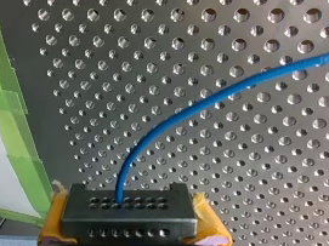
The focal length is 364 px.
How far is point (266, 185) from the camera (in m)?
0.323
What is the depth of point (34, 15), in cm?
27.4
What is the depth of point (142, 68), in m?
0.277
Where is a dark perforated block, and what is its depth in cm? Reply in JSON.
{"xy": [130, 213], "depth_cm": 11.0}
